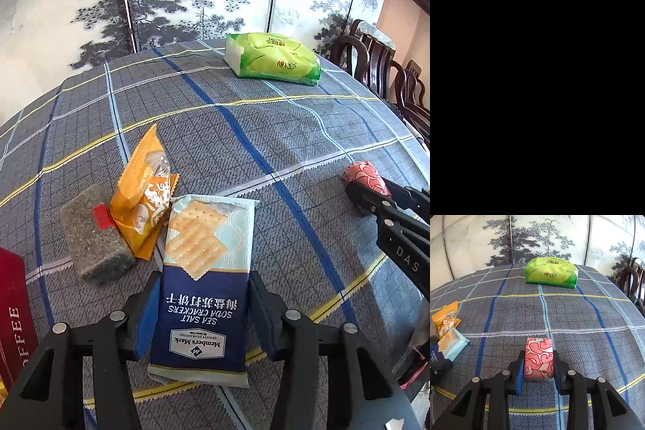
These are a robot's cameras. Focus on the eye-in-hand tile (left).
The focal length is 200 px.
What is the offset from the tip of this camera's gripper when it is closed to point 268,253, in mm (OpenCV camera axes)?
(42, -15, 5)

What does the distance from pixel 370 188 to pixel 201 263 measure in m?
0.148

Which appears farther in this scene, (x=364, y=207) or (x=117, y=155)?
(x=117, y=155)

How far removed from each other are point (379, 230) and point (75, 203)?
8.20 inches

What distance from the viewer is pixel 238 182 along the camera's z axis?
158mm

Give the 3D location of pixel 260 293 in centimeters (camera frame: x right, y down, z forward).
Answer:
(2.3, 3.8, 9.4)

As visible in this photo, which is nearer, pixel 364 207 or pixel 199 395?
pixel 199 395

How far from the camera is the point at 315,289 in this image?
0.123 metres

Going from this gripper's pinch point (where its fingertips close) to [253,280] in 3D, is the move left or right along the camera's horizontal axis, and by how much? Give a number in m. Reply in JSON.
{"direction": "right", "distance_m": 0.028}

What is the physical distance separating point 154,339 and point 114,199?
0.083 meters

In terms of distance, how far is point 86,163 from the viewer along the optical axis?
0.163m

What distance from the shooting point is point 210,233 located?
0.120 m

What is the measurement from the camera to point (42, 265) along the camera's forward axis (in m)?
0.118

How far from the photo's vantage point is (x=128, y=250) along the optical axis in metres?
0.109

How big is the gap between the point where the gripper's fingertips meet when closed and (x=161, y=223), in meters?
0.047

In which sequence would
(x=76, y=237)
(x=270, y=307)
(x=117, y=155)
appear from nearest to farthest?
(x=270, y=307), (x=76, y=237), (x=117, y=155)

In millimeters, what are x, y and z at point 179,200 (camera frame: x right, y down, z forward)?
(-22, -10, 130)

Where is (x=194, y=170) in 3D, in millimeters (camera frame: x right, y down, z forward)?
(-16, -35, 161)

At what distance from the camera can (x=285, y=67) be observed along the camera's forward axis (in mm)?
219

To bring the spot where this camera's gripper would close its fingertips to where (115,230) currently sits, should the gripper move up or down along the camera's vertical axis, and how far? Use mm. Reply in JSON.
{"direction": "up", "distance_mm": 32}

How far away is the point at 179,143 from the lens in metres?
0.174

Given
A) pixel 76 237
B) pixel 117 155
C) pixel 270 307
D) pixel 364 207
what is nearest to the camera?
pixel 270 307

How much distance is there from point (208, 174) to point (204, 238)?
0.061 m

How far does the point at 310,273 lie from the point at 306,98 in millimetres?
237

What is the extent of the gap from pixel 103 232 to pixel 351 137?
0.281 metres

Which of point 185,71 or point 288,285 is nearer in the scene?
point 288,285

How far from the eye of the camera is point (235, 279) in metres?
0.109
